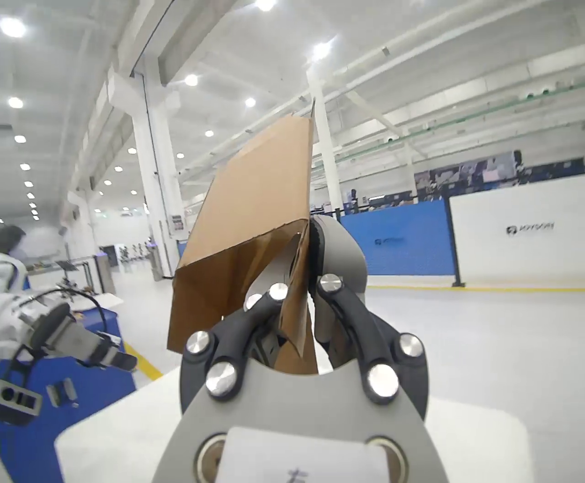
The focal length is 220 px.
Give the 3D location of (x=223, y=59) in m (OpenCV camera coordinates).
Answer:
(-1.501, -3.180, 3.853)

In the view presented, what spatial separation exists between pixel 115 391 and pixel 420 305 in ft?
8.942

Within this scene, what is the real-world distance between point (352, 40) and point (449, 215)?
3365 millimetres

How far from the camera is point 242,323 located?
7.5 cm

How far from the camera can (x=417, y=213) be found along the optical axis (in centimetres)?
287.4

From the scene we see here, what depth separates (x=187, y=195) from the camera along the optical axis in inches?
259.96

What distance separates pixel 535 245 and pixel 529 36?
152.96 inches

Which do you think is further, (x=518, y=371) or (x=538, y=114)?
(x=538, y=114)

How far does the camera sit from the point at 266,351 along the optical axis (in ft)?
0.261

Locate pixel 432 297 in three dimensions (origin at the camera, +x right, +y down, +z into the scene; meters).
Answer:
(1.513, 0.771, 2.605)

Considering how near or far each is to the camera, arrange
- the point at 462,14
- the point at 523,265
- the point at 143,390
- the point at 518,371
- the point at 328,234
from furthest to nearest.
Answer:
the point at 462,14
the point at 523,265
the point at 518,371
the point at 143,390
the point at 328,234

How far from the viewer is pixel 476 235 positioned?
2528 mm

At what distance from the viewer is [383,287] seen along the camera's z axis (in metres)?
3.217

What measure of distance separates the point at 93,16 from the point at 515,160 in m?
7.817

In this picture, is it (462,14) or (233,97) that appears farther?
(233,97)

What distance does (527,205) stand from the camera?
86.80 inches

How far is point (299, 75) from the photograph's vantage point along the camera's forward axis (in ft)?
13.851

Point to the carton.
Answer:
(247, 218)
